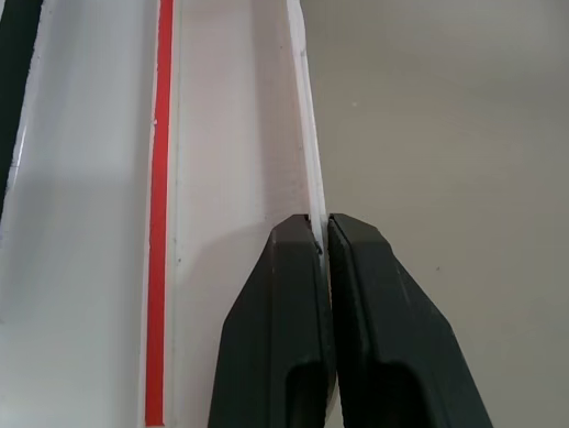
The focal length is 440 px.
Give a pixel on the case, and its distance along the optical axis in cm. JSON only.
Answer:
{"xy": [225, 97], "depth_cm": 13.2}

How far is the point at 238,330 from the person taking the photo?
64 mm

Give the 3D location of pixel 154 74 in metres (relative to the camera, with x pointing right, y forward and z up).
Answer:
(-0.041, 0.134, 0.044)

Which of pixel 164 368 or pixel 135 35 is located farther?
pixel 135 35

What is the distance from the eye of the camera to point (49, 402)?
0.102m

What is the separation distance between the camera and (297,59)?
12.7 cm

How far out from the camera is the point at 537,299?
114 mm

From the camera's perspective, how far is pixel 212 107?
13.1 cm

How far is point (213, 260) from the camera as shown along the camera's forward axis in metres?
0.111

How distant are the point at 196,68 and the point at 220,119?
0.069ft

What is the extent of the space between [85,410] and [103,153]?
0.067 m

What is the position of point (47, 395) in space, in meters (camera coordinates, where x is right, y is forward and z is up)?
(-0.055, 0.102, -0.042)

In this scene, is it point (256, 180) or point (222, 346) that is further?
point (256, 180)

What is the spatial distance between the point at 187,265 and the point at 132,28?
0.083m

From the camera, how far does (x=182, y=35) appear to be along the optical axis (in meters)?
0.141

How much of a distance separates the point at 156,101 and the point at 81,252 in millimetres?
49

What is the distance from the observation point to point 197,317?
0.345ft

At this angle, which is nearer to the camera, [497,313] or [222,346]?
[222,346]
